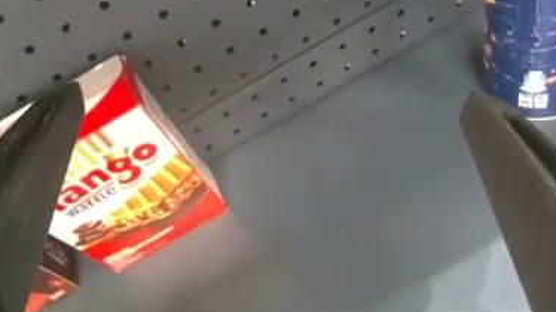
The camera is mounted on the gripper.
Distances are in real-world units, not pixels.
Estimate the distance that separates pixel (342, 271) and pixel (116, 5). Answer in a sentence.
My estimate is 21.2 centimeters.
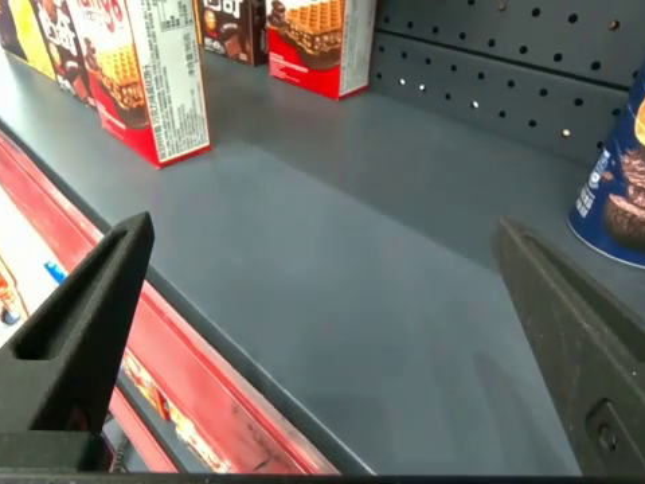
Estimate the distance that separates pixel (179, 399) and pixel (528, 453). Answer in a sentence.
My estimate is 16.7 centimeters.
